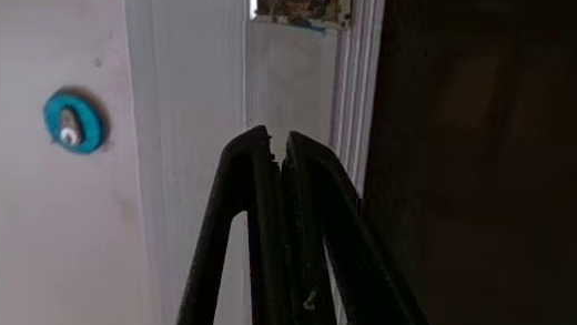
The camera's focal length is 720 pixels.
Query: What's the range from the camera to the surface at (62, 306)?
Result: 621 mm.
Query: Report the depth value at the surface at (105, 262).
Result: 571 mm.
Query: Is it the case that the surface at (122, 104) is closer to the camera than the surface at (11, 170)? Yes or no?
Result: Yes.
Query: Need depth of the surface at (81, 142) from the camera.
Result: 500 mm.
